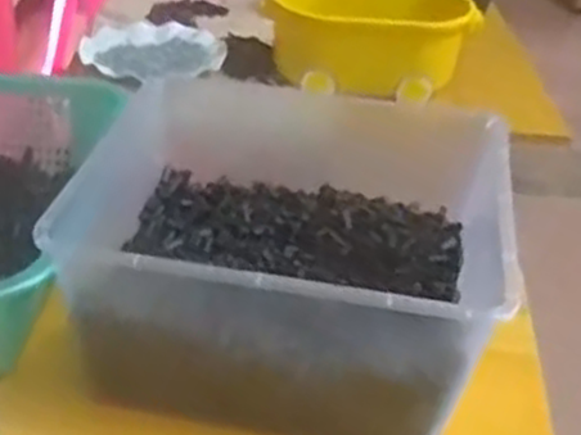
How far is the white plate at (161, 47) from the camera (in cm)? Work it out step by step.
Edge pixels: (78, 57), (224, 43)
Real span: about 19.1 cm
Apparent span = sqrt((224 - 78)^2 + (57 - 43)^2) = 147 px
Focal length: about 960 px
Distance from the camera = focal length * real span / apparent span = 960 * 19.1 / 147 = 124.7 cm
